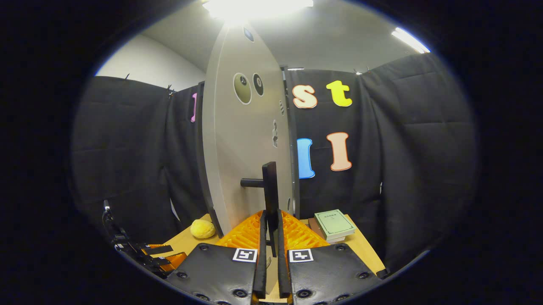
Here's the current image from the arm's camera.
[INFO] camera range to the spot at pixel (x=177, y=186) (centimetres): 91.9
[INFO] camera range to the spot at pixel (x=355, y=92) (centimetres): 87.2
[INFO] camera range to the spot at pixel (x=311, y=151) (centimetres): 91.3
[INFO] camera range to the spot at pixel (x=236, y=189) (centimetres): 12.7
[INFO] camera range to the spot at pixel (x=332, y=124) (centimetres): 90.7
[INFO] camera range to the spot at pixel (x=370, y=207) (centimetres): 78.6
